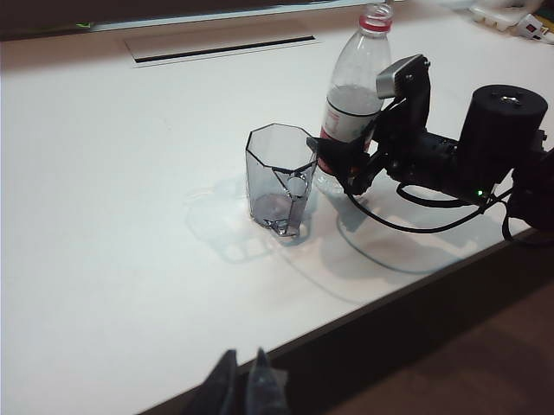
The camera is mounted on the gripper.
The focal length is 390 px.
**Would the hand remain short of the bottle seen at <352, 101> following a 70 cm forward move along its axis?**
Nope

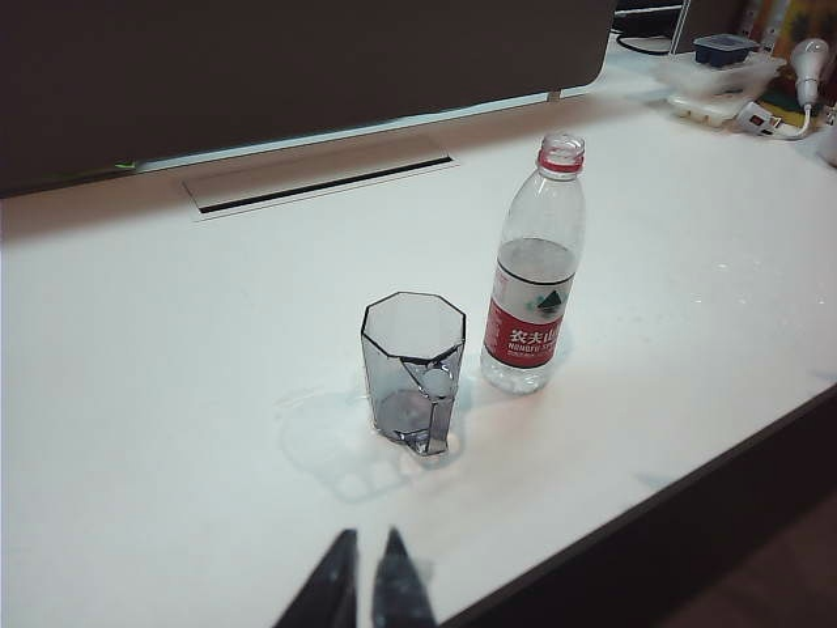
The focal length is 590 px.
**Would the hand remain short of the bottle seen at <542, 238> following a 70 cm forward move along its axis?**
Nope

